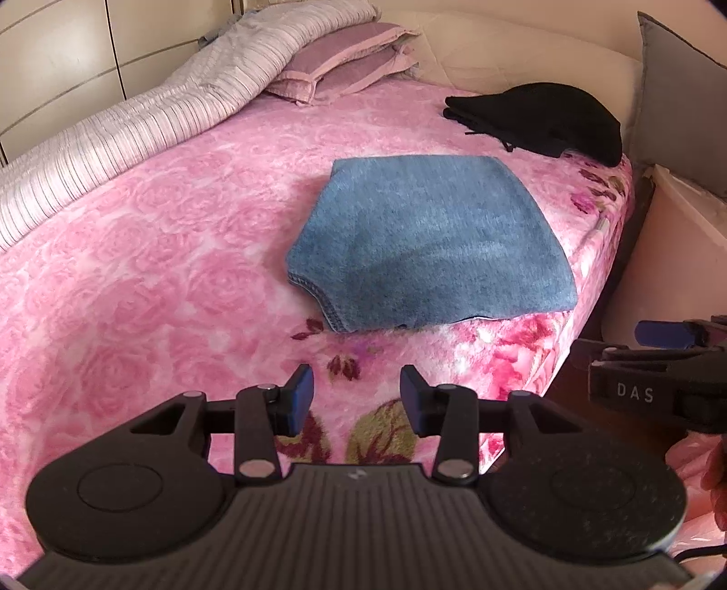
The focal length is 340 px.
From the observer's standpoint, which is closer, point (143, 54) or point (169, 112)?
point (169, 112)

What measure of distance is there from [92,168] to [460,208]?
0.75 metres

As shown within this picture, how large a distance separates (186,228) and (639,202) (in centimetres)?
108.5

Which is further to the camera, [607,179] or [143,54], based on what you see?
[143,54]

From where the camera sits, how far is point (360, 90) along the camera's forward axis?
87.0 centimetres

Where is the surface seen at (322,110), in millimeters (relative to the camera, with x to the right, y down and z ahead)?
(-87, -454, 764)

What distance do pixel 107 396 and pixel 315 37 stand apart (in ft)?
3.18

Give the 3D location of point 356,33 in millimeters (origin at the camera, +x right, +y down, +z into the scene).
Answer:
(-3, -760, 787)

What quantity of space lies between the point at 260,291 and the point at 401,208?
0.16 metres

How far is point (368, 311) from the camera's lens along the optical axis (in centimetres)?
26.9

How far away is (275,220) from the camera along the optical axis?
43.4 centimetres

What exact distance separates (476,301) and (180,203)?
0.48 m

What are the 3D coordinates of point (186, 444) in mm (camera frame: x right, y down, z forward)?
(-39, 35, 65)

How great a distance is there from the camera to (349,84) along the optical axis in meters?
0.84

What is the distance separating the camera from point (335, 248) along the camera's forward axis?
11.86 inches

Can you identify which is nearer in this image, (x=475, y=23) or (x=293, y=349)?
(x=293, y=349)

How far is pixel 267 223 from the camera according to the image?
42.8 cm

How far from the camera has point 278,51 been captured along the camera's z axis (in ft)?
2.34

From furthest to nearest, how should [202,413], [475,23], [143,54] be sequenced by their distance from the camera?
[143,54]
[475,23]
[202,413]

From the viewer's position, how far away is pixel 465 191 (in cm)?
34.3

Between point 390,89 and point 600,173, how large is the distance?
647mm

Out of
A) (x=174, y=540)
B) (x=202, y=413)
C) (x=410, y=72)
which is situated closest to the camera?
(x=174, y=540)

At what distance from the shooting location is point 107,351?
28.7 centimetres
